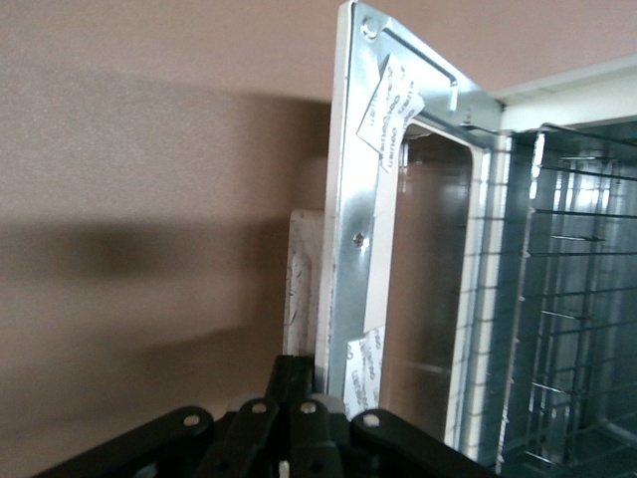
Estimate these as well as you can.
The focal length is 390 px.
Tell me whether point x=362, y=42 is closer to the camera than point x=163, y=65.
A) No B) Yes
B)
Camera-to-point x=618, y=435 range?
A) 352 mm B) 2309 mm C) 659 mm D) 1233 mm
A)
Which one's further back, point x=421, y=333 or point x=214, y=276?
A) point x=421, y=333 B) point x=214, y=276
A)
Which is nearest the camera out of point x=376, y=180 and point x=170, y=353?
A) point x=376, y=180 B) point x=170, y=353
A)
